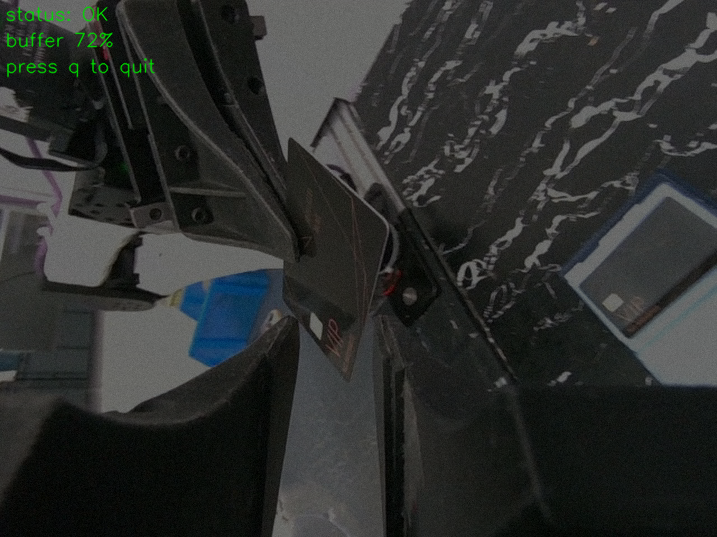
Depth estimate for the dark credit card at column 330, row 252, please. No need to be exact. 0.15 metres
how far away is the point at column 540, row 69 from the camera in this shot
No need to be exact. 0.40 metres
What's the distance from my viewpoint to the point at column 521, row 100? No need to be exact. 0.41 metres
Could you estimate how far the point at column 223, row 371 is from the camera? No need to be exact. 0.09 metres
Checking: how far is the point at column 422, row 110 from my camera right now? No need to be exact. 0.53 metres
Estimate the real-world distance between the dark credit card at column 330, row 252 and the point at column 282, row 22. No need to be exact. 0.56 metres
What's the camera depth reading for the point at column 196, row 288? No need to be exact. 0.94 metres
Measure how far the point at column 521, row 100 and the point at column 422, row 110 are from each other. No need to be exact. 0.14 metres
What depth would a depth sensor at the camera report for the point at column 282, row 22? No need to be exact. 0.59 metres
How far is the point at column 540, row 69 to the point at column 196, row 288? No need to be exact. 0.77 metres
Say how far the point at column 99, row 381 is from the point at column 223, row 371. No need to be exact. 2.51 metres
